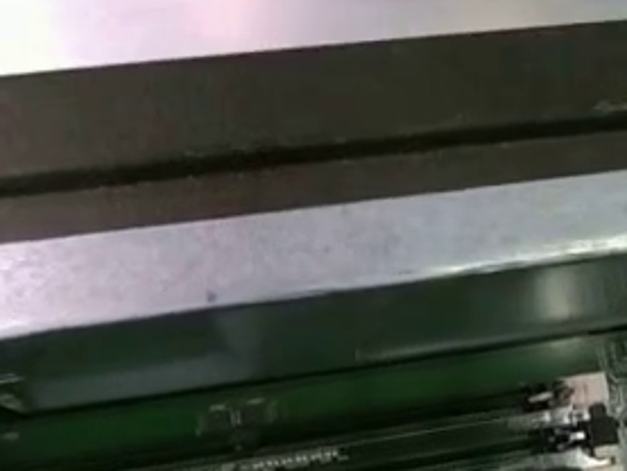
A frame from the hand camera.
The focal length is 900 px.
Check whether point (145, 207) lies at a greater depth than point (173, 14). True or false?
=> False.
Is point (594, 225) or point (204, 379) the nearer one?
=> point (594, 225)
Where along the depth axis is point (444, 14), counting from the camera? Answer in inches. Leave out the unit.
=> 10.2
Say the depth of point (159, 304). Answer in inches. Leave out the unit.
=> 2.5
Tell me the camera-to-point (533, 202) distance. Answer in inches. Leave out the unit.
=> 2.6
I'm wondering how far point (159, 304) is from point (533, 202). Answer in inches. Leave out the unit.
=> 1.1
